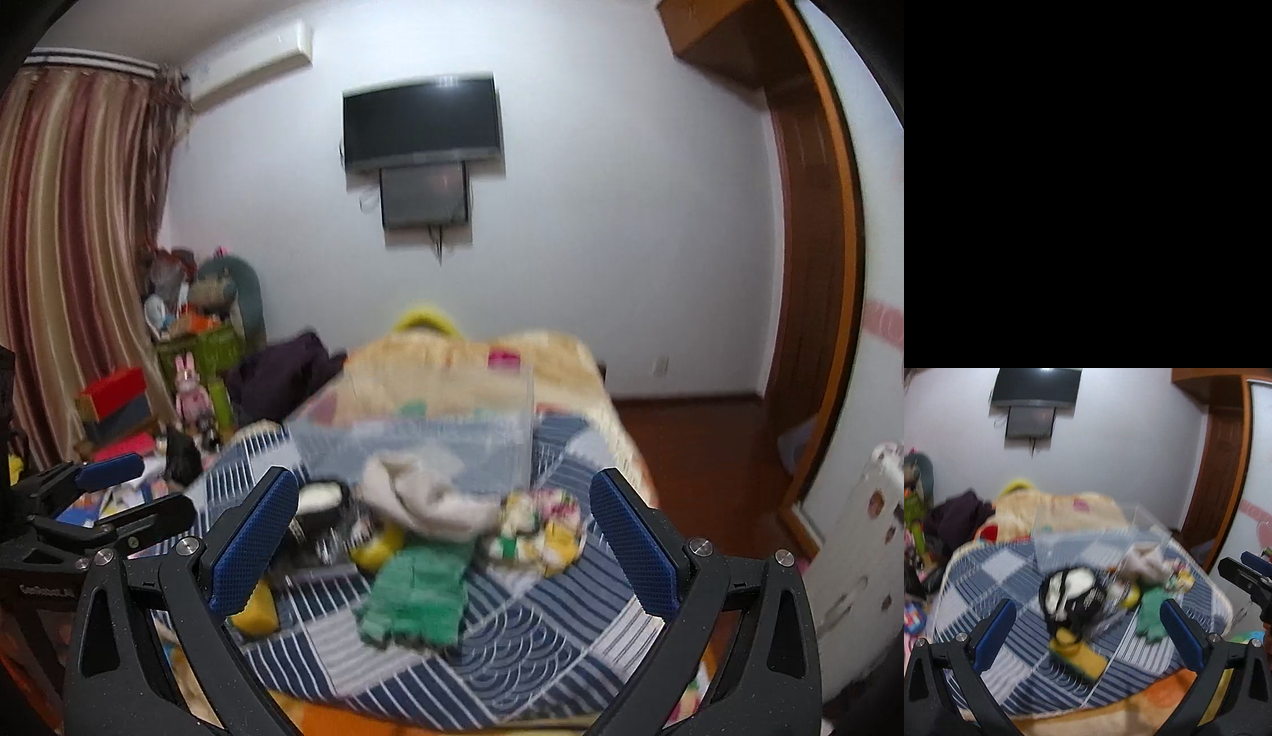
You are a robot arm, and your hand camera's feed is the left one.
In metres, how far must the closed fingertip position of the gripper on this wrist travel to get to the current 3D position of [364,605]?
0.15

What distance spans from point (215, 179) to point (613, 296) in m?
2.30

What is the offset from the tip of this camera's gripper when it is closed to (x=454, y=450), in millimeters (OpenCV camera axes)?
(11, 27, 166)

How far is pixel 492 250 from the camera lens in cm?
152.7

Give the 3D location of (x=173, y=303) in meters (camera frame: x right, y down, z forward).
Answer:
(-1.494, -0.407, 1.495)

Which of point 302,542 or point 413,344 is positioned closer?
point 302,542

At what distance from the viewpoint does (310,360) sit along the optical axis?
0.86 metres

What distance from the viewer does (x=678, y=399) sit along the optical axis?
1658 mm

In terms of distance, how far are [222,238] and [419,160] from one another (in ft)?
3.99

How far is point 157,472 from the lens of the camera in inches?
25.53

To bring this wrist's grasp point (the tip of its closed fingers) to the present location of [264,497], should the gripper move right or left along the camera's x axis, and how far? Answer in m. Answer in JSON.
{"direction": "left", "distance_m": 0.052}

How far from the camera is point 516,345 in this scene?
0.91m

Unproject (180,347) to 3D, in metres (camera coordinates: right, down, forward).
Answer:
(-1.272, -0.144, 1.359)

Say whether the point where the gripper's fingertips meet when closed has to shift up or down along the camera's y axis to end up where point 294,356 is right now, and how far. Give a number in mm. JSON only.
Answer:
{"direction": "up", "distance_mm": 85}

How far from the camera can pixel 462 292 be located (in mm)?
1616

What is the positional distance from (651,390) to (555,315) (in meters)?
0.71

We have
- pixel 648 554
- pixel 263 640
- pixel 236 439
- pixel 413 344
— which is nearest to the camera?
pixel 648 554

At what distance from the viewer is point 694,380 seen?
1.62 meters

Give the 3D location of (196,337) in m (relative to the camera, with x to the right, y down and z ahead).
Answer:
(-1.144, -0.178, 1.345)

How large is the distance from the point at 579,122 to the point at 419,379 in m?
1.54

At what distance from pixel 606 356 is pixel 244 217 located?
6.817 feet

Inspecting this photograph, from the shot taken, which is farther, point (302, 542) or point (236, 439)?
point (236, 439)

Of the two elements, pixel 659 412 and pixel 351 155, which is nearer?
pixel 351 155

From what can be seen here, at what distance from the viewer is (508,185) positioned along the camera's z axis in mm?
1403

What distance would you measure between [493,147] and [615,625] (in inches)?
63.91

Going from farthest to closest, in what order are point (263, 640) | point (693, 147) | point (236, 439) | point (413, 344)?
point (693, 147) → point (413, 344) → point (236, 439) → point (263, 640)

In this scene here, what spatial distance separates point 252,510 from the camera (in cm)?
8.2
